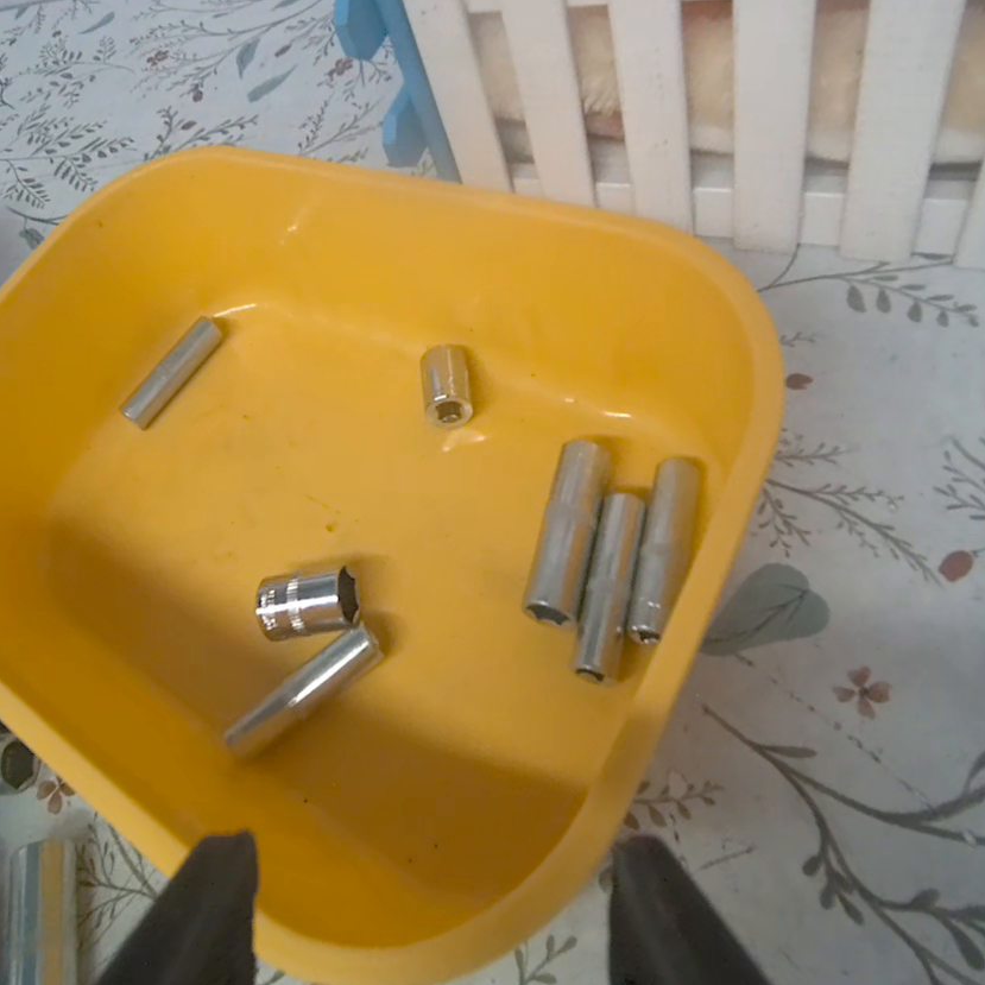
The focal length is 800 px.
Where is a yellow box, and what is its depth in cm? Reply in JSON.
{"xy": [68, 547], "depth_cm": 28.7}
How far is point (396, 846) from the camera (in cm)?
19.9
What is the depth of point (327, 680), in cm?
21.9
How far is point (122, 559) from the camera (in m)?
0.276
